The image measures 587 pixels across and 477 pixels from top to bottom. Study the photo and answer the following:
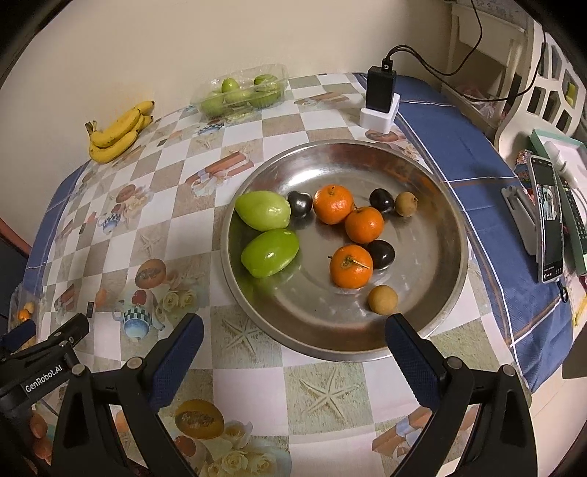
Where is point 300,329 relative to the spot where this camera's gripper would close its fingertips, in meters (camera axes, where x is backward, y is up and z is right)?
(-0.044, -0.025, 0.005)

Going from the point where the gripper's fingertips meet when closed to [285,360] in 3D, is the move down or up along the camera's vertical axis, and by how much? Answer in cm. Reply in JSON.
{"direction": "down", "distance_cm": 5.4}

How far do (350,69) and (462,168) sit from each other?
365 mm

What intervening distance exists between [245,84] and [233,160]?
0.819ft

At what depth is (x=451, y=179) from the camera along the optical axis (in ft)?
0.76

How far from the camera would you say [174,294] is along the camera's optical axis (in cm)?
21.4

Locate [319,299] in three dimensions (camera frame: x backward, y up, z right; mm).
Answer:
(-193, -41, 23)

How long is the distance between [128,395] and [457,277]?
0.716ft

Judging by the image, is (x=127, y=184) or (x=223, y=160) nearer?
(x=223, y=160)

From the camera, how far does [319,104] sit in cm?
33.7

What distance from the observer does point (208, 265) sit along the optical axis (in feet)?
0.73

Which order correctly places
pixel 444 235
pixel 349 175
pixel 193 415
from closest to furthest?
pixel 193 415, pixel 444 235, pixel 349 175

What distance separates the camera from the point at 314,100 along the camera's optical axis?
34.4 cm

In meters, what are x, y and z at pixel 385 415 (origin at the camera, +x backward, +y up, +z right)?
(-0.132, -0.129, 0.074)

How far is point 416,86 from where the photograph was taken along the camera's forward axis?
1.194ft

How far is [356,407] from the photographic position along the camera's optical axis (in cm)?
14.1

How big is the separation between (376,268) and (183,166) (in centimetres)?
31.0

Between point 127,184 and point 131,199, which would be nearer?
point 131,199

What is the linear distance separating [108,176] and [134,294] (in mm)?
343

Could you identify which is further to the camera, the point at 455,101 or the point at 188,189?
the point at 455,101

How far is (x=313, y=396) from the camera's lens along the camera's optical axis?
0.15 meters

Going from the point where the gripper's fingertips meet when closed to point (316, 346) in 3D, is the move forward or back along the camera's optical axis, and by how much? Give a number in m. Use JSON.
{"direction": "forward", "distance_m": 0.019}

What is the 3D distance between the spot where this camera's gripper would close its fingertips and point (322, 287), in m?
0.07

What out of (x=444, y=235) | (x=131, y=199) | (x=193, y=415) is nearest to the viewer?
(x=193, y=415)

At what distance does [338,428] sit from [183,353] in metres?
0.14

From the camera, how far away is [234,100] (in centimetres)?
32.4

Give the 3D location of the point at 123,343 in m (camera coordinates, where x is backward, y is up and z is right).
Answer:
(-0.192, -0.107, -0.197)
